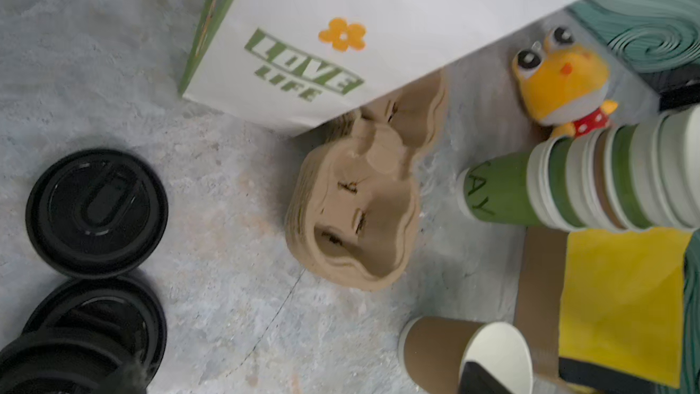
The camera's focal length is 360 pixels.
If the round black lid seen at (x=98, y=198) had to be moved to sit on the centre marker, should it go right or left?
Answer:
Right.
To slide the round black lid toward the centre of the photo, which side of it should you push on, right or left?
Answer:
Left.
